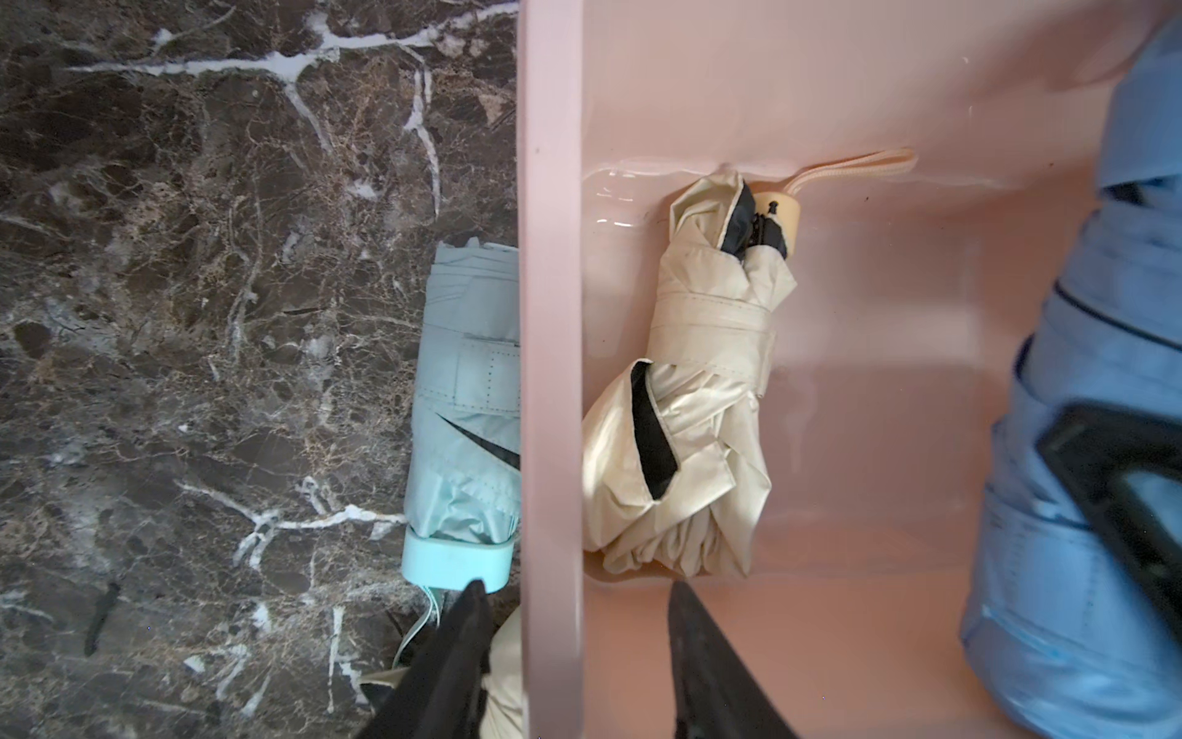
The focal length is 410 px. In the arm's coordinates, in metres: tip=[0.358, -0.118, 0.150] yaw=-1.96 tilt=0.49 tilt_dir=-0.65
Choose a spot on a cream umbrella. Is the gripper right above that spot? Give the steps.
Cream umbrella: at (675, 470)
Where the gripper would land: (577, 602)
Gap right in the picture ≈ 0.047 m
Gap up in the picture ≈ 0.013 m
Picture right, in the arm's axes = (cos(yaw), sin(yaw)) = (cos(-1.96), sin(-1.96)) = (-0.379, -0.925)
Picture up, in the arm's axes = (-sin(yaw), cos(yaw)) = (0.925, -0.379)
Move = gap right × picture right + gap up × picture up = 0.047 × (-0.379, -0.925) + 0.013 × (0.925, -0.379) = (-0.006, -0.048) m
New position = tip + move = (0.358, -0.118) + (-0.006, -0.048) = (0.352, -0.166) m
Distance to move = √((-0.006)² + (-0.048)²) = 0.048 m
Lined up (within 0.02 m)? 0.048 ≥ 0.02, so no
